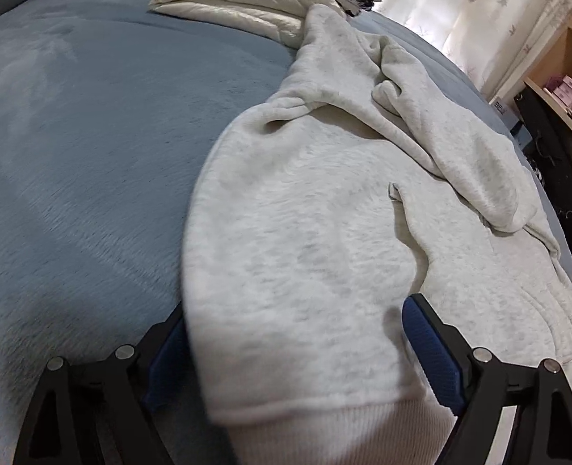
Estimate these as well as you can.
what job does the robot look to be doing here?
handling or folding a garment
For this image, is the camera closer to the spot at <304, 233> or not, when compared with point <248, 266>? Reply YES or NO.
NO
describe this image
A light grey garment lies spread on a blue-grey fabric surface, with dark gripper fingers at the bottom edge and a pale curtain at the back.
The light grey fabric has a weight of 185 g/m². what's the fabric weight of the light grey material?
It's 185 g/m².
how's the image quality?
soft and slightly blurry, dim indoor light
